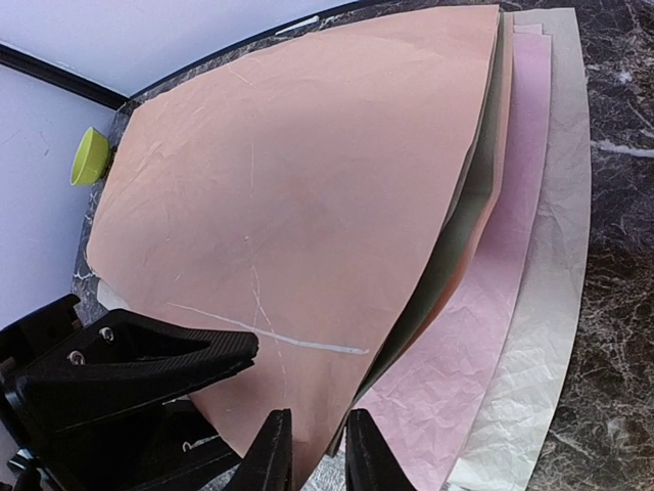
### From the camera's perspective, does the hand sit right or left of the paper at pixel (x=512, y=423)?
left

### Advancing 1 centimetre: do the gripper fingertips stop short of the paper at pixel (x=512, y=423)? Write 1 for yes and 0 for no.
1

